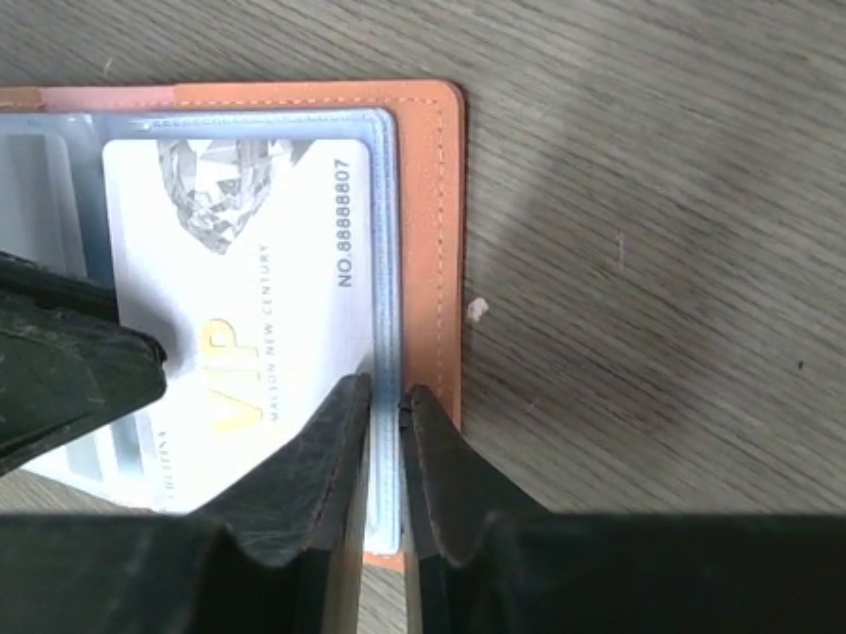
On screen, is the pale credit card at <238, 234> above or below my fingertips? above
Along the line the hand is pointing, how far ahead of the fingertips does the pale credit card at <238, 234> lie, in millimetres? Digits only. 24
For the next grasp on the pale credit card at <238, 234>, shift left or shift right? left
